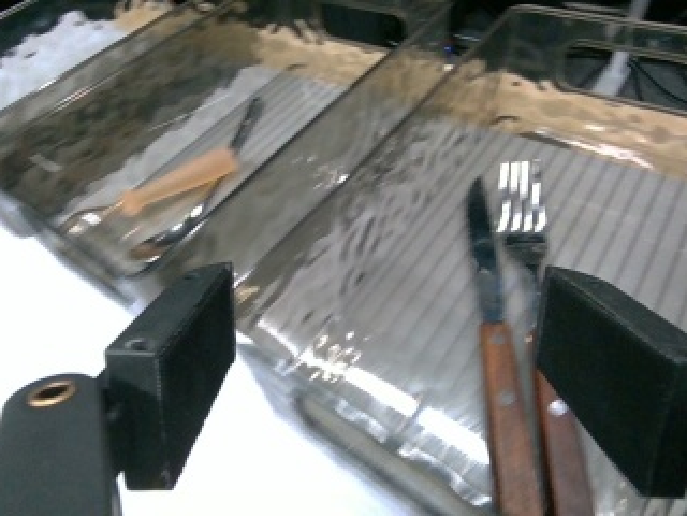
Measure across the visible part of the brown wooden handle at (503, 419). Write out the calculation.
Real span ≈ 1.5 cm
Opposite edges: (487, 422), (525, 417)
Span in the image = √((525 - 487)² + (422 - 417)²) = 38 px
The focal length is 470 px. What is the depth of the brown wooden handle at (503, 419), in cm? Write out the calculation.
Distance = focal length · real span / span in the image = 470 · 1.5 / 38 = 18.6 cm
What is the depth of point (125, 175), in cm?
33.7
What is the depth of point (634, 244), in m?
0.25
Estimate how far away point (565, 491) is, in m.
0.17
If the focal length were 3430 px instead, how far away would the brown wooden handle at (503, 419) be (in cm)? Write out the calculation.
Distance = focal length · real span / span in the image = 3430 · 1.5 / 38 = 135.4 cm
